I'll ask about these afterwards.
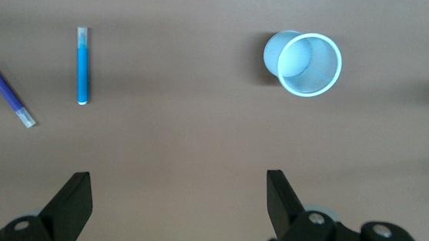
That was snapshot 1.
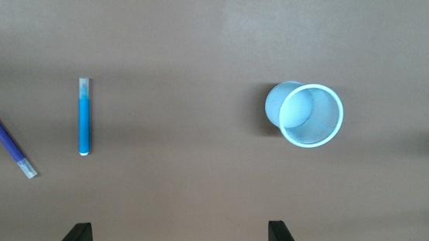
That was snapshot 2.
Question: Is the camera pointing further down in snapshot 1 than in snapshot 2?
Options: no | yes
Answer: yes

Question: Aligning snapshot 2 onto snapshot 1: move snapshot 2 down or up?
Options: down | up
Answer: up

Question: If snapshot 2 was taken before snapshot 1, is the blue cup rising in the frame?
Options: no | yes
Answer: yes

